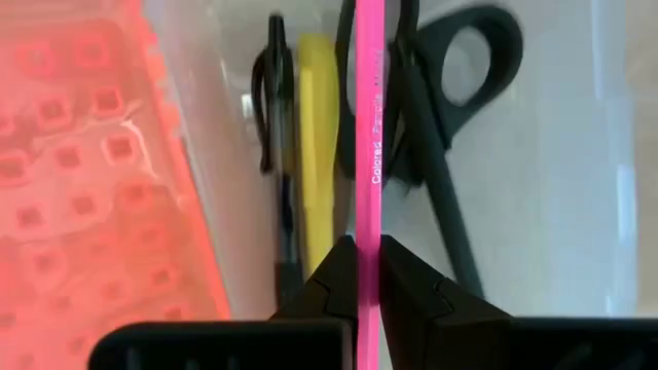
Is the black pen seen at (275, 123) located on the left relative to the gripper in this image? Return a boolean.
true
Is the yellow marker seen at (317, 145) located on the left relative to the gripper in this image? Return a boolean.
true
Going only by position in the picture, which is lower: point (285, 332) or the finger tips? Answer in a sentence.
In the picture, point (285, 332) appears lower than the finger tips.
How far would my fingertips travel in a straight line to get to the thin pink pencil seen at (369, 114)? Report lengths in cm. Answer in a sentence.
The thin pink pencil seen at (369, 114) is located 4.5 centimetres from the end effector's fingertips.
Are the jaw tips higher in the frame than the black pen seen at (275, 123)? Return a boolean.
False.
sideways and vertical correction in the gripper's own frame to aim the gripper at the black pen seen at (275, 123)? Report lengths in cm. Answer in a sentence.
The alignment correction needed for the black pen seen at (275, 123) in the gripper's frame is 2.8 centimetres to the left and 3.9 centimetres up.
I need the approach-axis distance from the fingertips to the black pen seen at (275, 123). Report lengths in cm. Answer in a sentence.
To be level with the black pen seen at (275, 123), the gripper must still advance 0.9 centimetres.
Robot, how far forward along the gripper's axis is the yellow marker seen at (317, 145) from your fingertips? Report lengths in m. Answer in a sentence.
Along where the gripper points, the separation between its tips and the yellow marker seen at (317, 145) is 0.007 metres.
